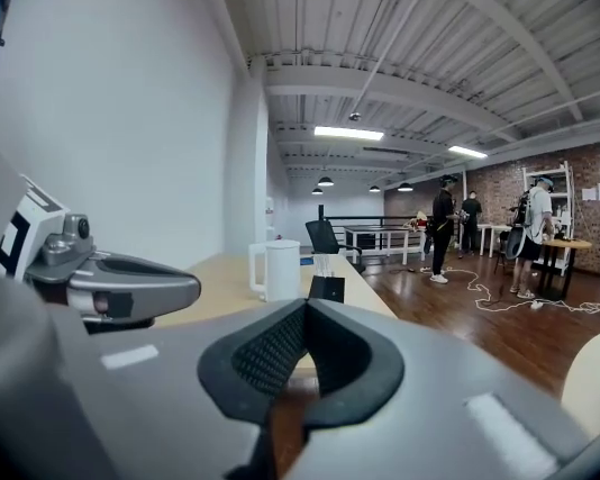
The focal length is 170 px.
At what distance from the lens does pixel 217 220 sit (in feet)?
4.220

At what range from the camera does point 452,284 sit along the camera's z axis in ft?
6.322

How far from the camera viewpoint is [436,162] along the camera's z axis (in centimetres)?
362.9

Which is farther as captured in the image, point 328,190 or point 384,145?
point 328,190

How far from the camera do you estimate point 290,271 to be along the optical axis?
572 mm

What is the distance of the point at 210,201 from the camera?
45.52 inches

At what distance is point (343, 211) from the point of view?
4555 millimetres

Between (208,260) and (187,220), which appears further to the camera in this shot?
(208,260)

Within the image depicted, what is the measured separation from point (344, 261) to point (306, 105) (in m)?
2.660

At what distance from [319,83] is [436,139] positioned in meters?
3.580

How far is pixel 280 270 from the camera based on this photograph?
1.836 ft

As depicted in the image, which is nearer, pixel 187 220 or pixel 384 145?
pixel 187 220

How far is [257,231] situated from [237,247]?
0.254 meters

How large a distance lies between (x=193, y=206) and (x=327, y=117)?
2.937 meters

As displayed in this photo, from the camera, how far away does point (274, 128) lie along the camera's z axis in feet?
10.084

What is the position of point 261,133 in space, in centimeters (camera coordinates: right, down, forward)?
(-42.4, -111.3, 154.8)

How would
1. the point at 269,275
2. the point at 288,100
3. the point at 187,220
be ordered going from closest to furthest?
the point at 269,275
the point at 187,220
the point at 288,100

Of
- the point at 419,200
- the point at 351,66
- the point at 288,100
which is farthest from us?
the point at 419,200

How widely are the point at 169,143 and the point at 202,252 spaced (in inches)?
27.84

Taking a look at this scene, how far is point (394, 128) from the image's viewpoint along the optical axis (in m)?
2.832

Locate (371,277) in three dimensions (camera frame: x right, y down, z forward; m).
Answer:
(1.150, 0.624, 2.623)

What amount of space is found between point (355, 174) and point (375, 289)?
3.324 metres

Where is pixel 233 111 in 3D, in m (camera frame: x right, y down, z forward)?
(-0.675, -1.224, 1.313)
